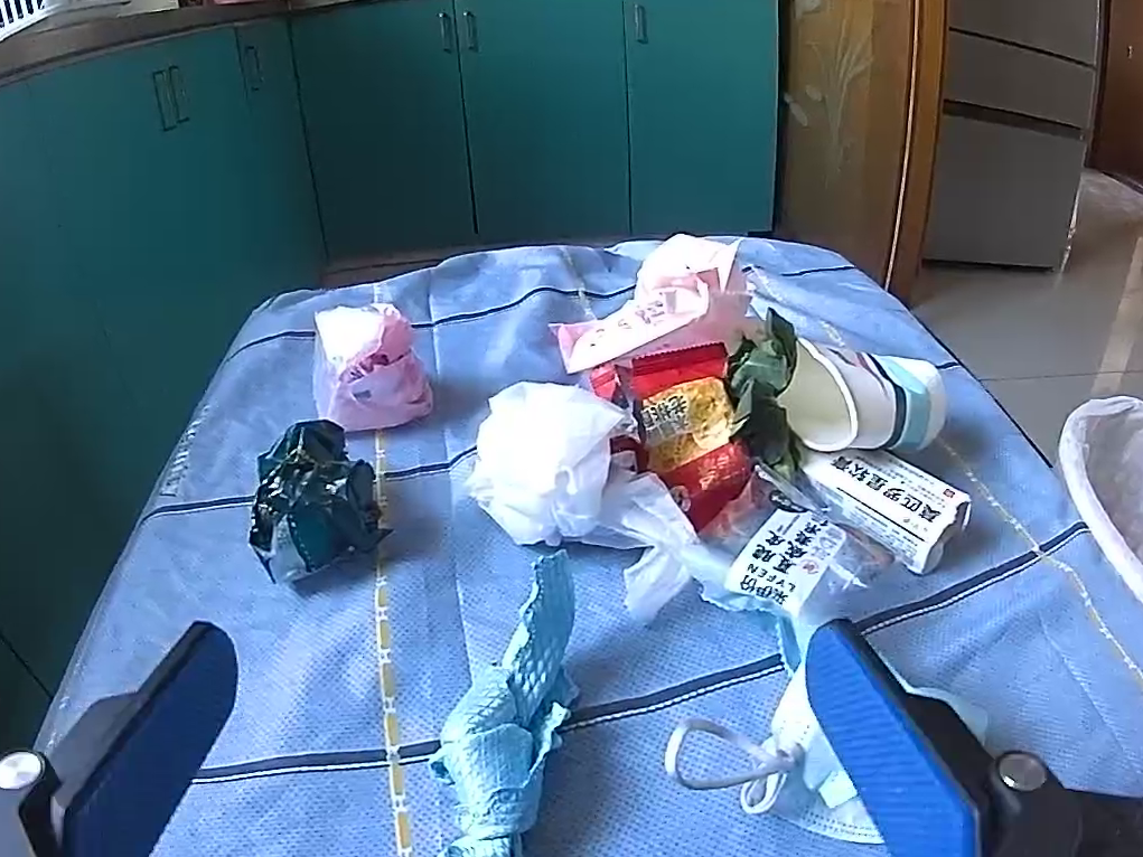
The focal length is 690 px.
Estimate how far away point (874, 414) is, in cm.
28.5
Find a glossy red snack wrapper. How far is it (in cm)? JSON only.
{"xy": [689, 431], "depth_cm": 31.8}
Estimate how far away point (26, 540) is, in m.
0.57
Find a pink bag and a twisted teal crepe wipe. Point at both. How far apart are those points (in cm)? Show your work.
Pink bag: at (369, 369), depth ≈ 37.0 cm
Twisted teal crepe wipe: at (493, 755), depth ≈ 19.9 cm
Gap across the image ≈ 15.5 cm
Depth gap = 37.0 - 19.9 = 17.1 cm
Straight-line distance = √(gap across the image² + depth gap²) = √(15.5² + 17.1²) = 23.1 cm
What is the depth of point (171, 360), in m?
0.93
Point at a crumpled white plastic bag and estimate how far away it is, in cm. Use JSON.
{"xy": [549, 464], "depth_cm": 27.6}
